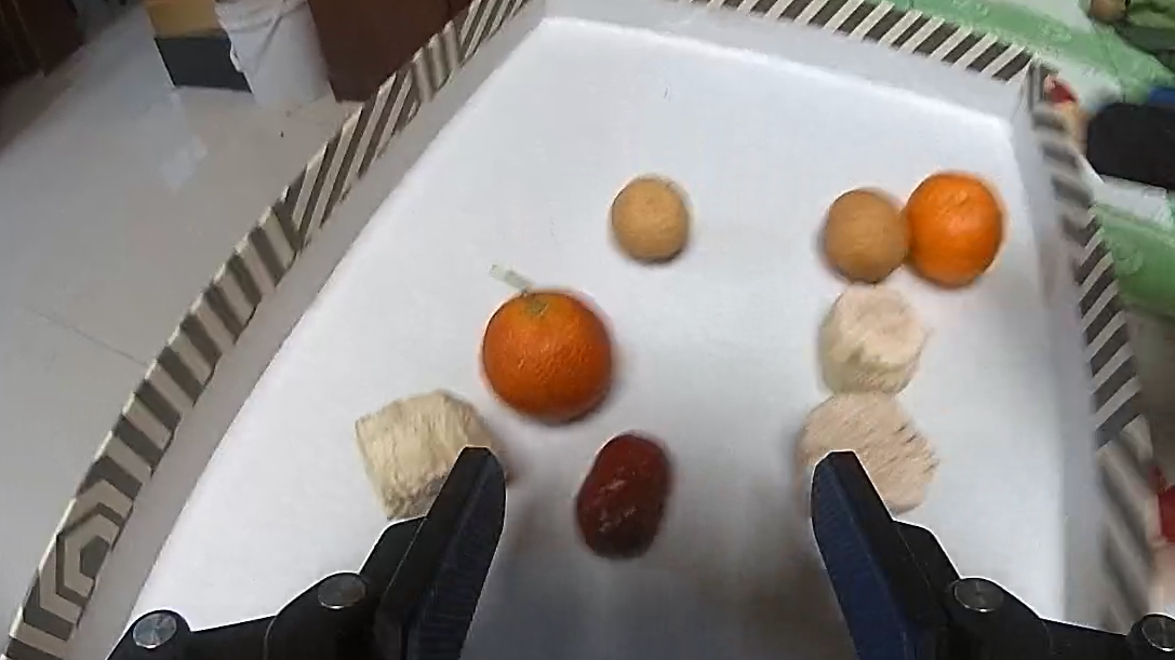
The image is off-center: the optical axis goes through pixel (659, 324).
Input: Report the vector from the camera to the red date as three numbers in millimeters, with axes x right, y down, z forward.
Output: [-7, 39, 136]
